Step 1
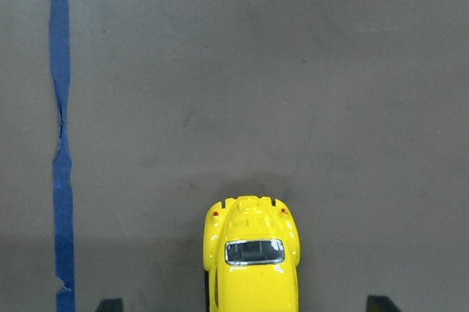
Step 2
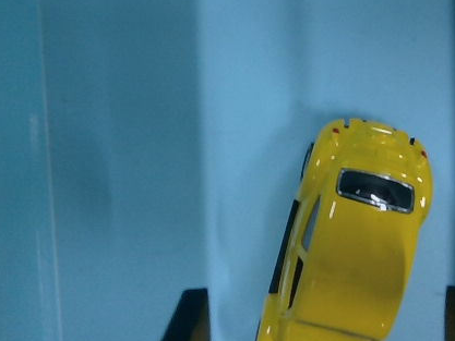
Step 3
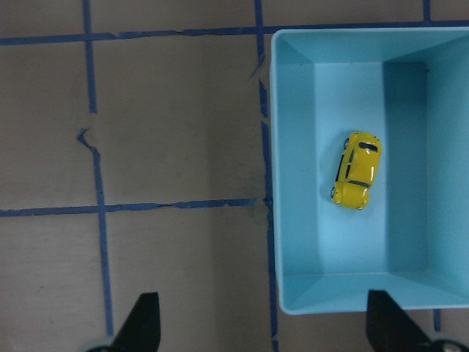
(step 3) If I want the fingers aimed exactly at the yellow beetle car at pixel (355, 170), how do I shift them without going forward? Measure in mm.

Right 142 mm, up 40 mm

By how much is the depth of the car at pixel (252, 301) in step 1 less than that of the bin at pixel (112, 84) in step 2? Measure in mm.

40 mm

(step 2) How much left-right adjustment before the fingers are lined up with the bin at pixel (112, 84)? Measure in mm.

Left 79 mm

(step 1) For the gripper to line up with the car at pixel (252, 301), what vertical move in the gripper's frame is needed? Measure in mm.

Up 7 mm

